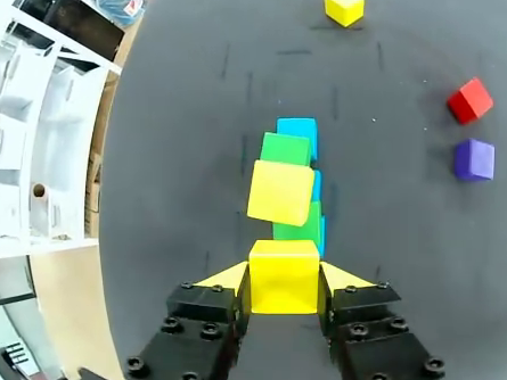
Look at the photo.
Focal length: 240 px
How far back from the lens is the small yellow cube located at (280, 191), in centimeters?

12.3 cm.

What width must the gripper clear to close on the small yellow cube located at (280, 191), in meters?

0.031 m.

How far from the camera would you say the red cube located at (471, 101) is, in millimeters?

156 mm.

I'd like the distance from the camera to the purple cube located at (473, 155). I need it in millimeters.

154 mm.

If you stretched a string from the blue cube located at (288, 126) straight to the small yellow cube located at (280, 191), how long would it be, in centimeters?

7.8 cm.

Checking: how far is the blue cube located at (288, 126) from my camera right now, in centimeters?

18.6 cm.

